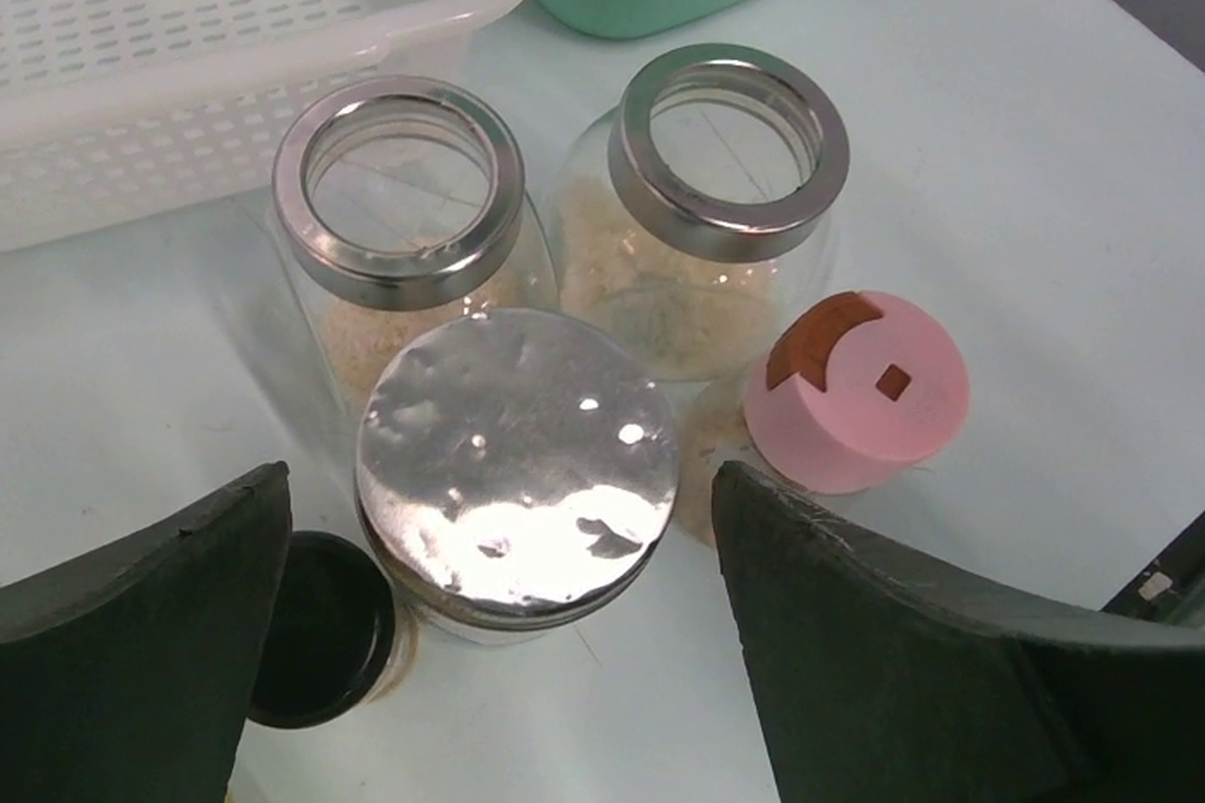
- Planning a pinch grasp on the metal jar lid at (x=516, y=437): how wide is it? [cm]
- approximately 5.5cm
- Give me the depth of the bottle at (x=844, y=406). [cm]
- approximately 18.2cm
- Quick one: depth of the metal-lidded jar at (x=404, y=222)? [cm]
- approximately 19.8cm
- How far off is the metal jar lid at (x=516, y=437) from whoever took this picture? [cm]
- approximately 12.8cm
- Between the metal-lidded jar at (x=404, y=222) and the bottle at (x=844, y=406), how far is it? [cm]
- approximately 12.2cm
